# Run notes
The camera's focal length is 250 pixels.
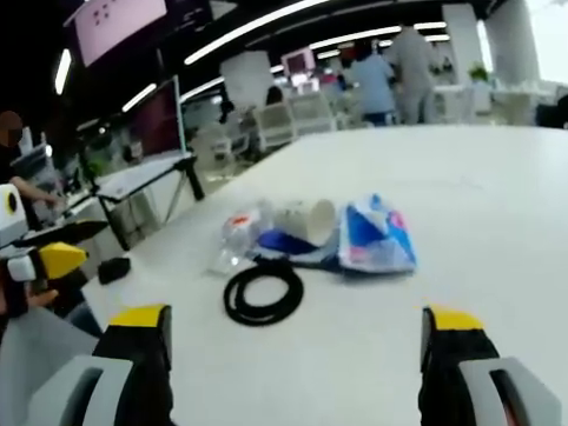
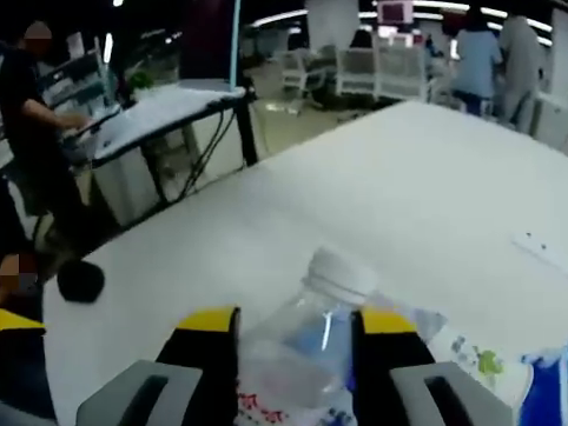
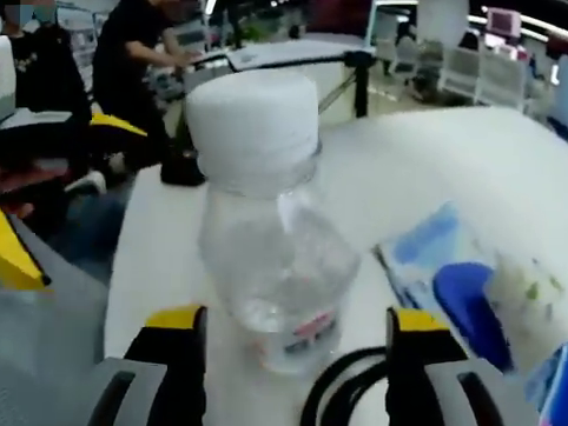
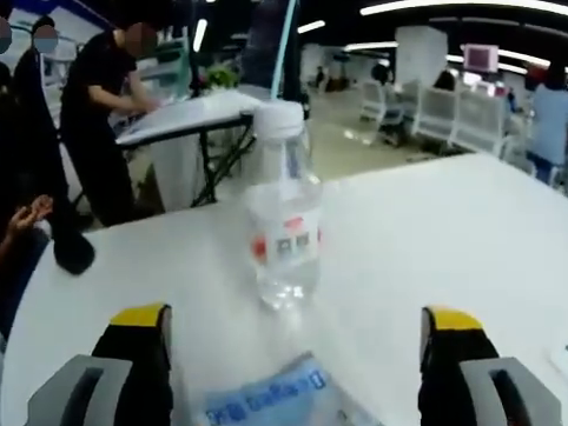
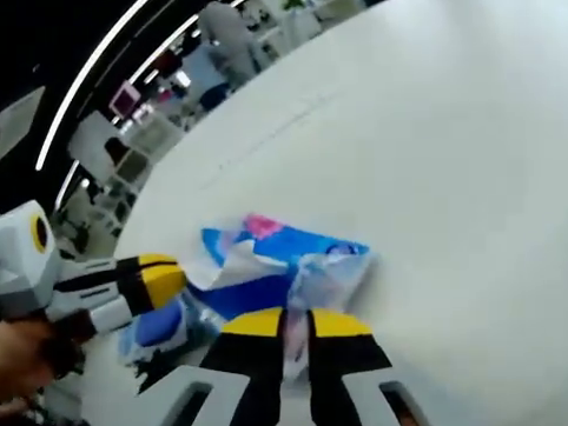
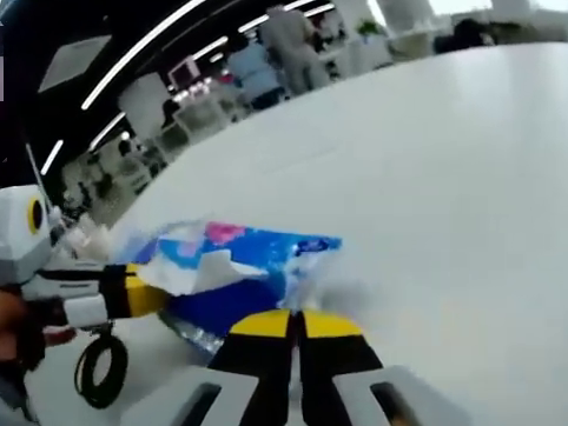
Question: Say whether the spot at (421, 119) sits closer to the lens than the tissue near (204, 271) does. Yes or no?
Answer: no

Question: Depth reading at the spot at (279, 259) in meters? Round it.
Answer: 0.15 m

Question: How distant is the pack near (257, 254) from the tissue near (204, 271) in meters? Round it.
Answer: 0.04 m

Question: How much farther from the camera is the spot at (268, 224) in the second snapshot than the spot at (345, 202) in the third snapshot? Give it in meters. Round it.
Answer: 0.05 m

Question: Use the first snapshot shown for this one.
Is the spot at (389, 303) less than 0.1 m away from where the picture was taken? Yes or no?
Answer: no

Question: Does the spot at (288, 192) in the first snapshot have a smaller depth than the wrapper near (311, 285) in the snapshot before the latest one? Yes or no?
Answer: no

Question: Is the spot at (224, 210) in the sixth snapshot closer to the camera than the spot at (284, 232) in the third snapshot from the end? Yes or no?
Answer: no

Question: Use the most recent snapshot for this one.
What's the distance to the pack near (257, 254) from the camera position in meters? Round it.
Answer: 0.16 m

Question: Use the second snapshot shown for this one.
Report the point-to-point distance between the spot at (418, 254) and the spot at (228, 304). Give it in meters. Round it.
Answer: 0.22 m

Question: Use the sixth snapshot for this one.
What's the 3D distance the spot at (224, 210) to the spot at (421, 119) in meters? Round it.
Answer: 0.35 m

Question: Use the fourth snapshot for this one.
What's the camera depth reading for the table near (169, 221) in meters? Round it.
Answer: 0.36 m

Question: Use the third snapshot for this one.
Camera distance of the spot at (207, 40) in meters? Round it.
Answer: 3.52 m

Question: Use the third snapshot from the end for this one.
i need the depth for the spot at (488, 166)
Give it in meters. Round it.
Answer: 0.53 m

